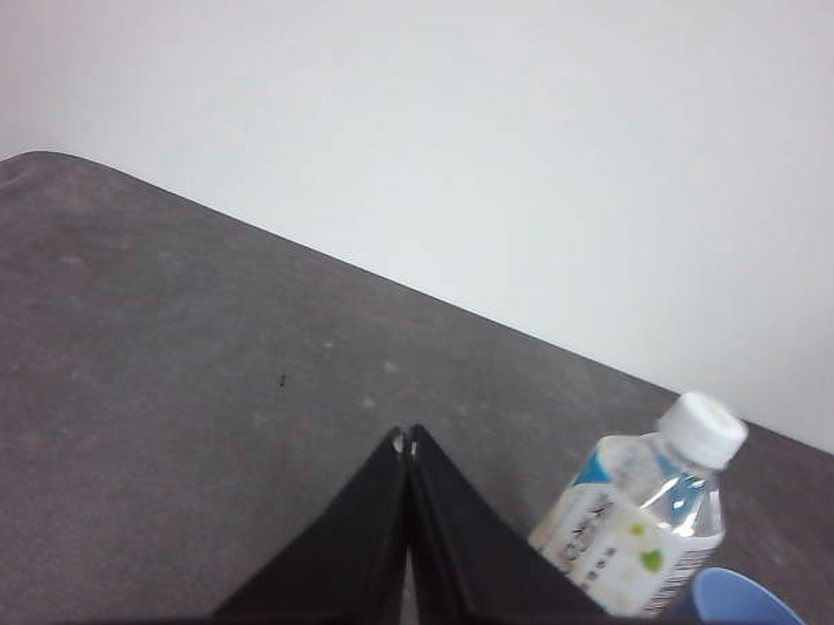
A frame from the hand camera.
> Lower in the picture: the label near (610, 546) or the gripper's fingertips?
The label near (610, 546).
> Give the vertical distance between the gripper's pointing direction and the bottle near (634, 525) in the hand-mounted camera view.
Down by 11.1 cm.
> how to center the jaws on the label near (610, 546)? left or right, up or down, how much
Right by 8.5 cm, then down by 12.3 cm.
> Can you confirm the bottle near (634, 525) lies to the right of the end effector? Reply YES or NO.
YES.
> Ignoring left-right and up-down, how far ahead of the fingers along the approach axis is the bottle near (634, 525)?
~10.7 cm.
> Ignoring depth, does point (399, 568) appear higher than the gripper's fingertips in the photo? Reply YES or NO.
NO.
